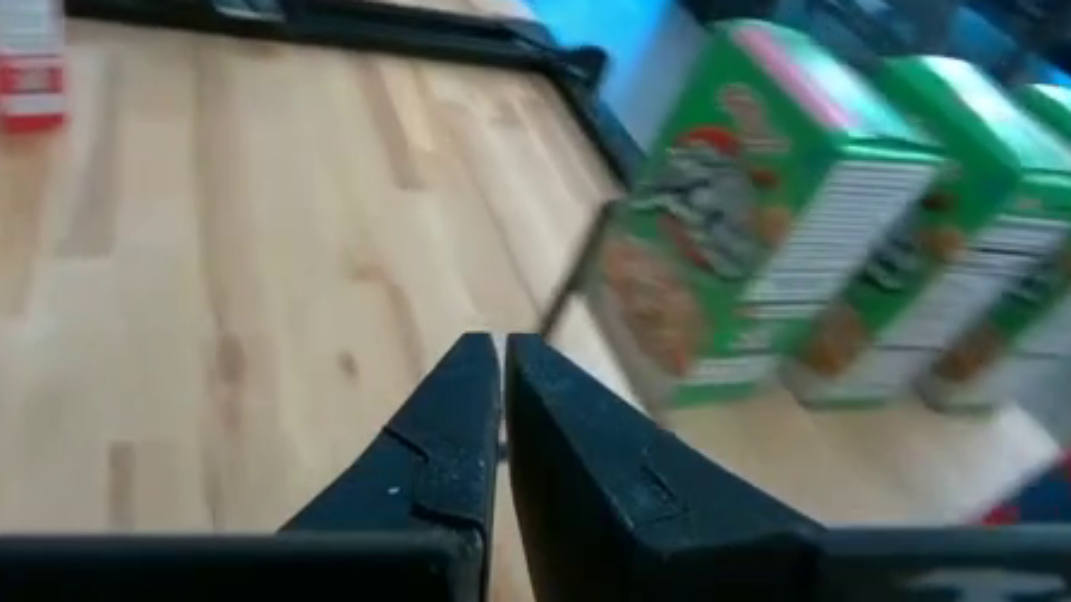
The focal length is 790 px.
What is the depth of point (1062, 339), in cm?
30.7
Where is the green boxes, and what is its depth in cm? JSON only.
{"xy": [770, 248], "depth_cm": 23.9}
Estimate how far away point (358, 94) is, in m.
0.678
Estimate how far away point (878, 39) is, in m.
3.334
